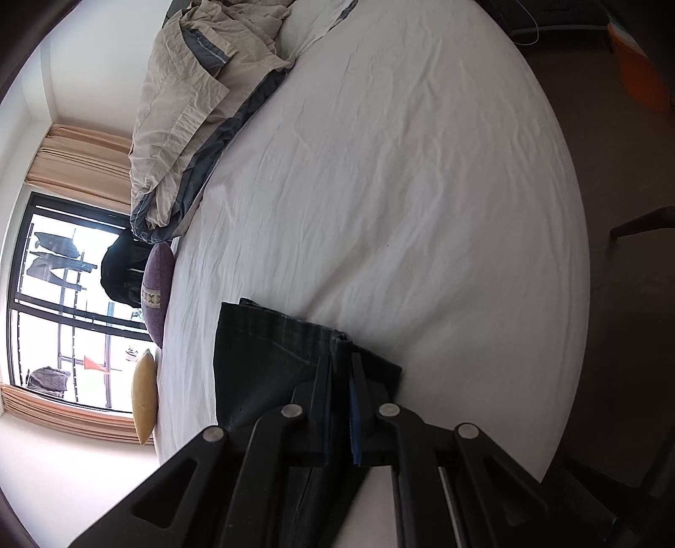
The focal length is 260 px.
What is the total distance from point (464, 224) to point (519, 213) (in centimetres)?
2.6

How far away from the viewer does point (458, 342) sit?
0.092 m

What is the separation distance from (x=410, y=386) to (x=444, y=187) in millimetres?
92

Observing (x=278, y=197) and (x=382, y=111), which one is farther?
(x=278, y=197)

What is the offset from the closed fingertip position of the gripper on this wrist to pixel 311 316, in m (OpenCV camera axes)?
(-0.018, -0.020, 0.029)

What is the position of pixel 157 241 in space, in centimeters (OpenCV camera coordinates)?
(-67.5, -18.2, 79.0)

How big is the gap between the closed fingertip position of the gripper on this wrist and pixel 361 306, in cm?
3.0

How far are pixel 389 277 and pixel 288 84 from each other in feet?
1.481

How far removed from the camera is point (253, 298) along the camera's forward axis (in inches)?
8.71

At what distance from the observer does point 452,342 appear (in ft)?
0.309

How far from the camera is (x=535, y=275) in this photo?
7.5 centimetres

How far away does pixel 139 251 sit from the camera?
1574 mm

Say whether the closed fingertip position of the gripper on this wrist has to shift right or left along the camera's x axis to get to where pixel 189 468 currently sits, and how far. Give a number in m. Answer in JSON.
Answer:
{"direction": "left", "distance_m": 0.042}

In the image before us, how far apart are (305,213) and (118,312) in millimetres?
2571

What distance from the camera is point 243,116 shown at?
49.3 cm

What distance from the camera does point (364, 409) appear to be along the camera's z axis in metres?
0.078

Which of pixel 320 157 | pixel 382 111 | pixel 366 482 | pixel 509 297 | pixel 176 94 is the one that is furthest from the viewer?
pixel 176 94

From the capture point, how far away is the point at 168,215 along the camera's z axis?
27.27 inches

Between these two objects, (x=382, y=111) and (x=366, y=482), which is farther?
(x=382, y=111)

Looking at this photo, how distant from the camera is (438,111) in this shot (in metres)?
0.117

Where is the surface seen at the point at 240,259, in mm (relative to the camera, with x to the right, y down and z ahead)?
(-105, -33, 265)

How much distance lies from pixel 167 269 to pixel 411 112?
884 mm

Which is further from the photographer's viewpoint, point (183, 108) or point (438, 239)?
point (183, 108)

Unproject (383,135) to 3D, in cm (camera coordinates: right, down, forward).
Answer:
(2.9, -10.0, 14.5)

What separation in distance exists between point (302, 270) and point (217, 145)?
600 millimetres

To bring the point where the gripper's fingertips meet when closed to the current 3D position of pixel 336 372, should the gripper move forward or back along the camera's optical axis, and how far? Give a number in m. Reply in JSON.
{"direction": "back", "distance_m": 0.023}

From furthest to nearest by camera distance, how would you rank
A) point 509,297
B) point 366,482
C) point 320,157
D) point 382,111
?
point 320,157, point 382,111, point 366,482, point 509,297
